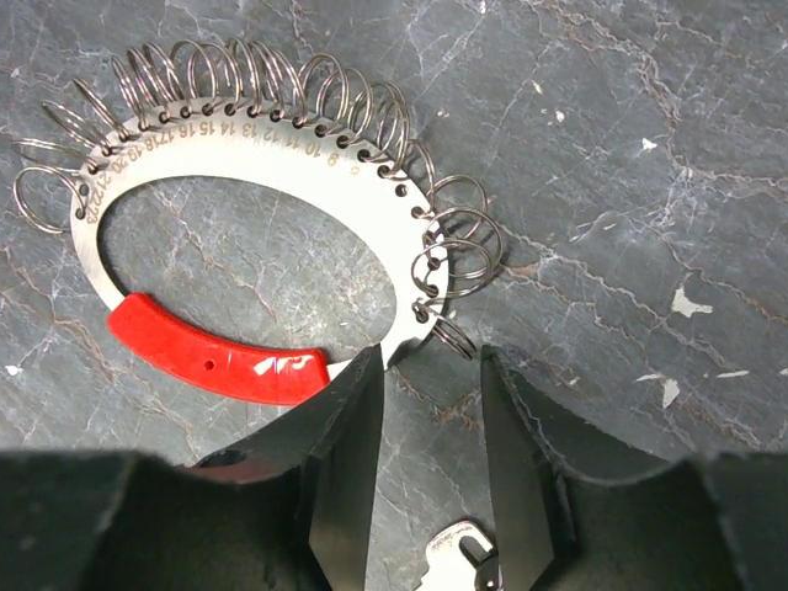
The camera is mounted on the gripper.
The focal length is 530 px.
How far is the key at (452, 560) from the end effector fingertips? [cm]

About 6 centimetres straight-line.

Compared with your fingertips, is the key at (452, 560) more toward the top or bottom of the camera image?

The key at (452, 560) is closer to the bottom edge than the fingertips.

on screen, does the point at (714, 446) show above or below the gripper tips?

The point at (714, 446) appears below the gripper tips in the frame.

